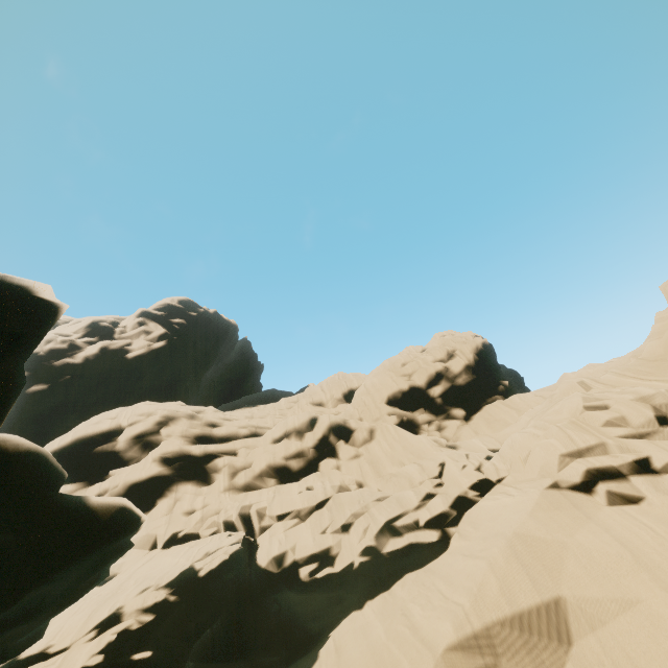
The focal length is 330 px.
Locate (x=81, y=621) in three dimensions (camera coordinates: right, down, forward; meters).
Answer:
(-9.70, 11.06, 12.85)

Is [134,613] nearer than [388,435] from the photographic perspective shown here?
Yes

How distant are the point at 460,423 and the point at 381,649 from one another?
17957mm

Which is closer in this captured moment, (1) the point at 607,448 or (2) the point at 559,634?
(2) the point at 559,634

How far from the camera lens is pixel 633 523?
11.0 metres

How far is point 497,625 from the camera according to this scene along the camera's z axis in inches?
379

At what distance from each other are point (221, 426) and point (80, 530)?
2487cm

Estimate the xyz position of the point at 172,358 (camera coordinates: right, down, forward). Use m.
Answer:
(-23.34, 3.55, 48.34)

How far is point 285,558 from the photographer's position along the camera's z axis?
16.0m

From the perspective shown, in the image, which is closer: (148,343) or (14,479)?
(14,479)

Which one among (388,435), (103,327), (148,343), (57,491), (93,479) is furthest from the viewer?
(103,327)

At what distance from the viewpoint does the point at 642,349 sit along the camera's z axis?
68.9ft

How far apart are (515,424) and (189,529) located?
21759mm

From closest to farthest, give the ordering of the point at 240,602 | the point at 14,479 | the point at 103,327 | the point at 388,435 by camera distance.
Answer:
the point at 14,479, the point at 240,602, the point at 388,435, the point at 103,327

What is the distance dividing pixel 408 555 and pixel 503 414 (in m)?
15.3

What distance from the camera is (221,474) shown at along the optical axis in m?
24.1

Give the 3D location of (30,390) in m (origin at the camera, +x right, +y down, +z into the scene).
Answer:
(-35.38, 6.64, 38.97)

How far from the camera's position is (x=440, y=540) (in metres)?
14.2

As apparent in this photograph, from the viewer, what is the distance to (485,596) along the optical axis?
33.3 feet

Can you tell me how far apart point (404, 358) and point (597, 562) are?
2364cm

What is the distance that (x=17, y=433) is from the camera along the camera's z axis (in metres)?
38.0

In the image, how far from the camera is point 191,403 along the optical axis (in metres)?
55.9

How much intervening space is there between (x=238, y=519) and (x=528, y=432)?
16.2 metres
